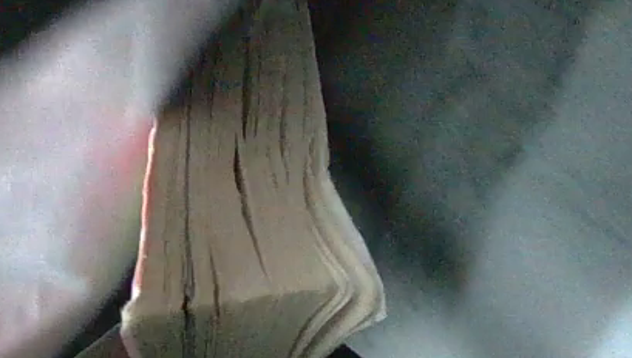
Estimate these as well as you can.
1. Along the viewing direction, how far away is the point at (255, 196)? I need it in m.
approximately 0.092 m
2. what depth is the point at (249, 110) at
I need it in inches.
approximately 3.9 in
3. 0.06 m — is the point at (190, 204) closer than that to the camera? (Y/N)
N
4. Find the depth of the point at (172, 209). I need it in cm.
approximately 8.7 cm
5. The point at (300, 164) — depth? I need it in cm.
approximately 9.8 cm
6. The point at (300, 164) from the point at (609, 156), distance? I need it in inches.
approximately 4.5 in
